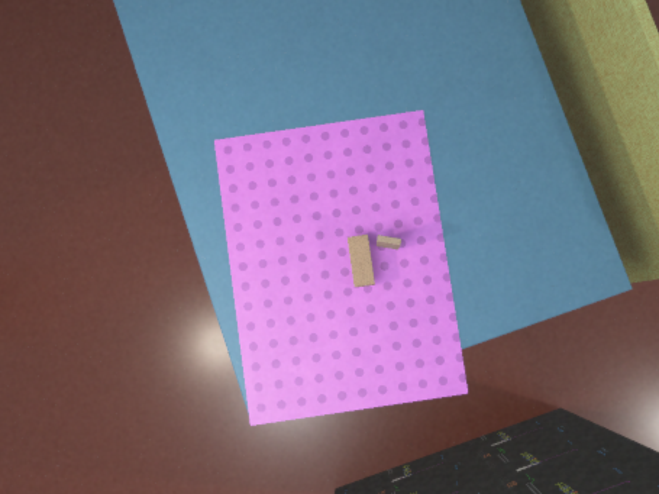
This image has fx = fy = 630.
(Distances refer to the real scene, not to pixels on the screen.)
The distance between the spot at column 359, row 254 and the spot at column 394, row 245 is 5.9 centimeters.
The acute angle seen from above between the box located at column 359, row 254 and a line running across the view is 82 degrees.
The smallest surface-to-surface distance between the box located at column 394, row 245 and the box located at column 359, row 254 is 1.1 centimeters.
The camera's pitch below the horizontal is 83 degrees.
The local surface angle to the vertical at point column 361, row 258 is 90 degrees.
